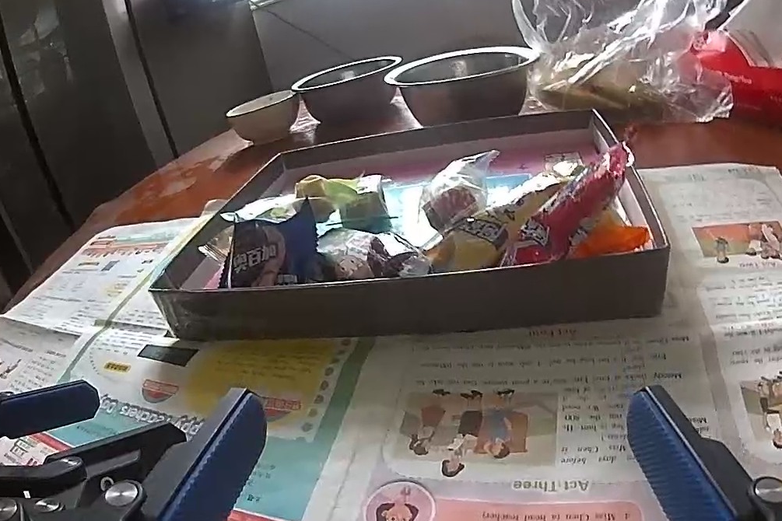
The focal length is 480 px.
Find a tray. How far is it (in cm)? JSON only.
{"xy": [604, 288], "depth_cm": 21.9}
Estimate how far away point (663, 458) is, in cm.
9.2
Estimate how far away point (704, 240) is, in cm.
26.9
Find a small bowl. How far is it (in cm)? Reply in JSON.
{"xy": [475, 84], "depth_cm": 43.9}
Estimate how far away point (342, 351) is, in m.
0.246
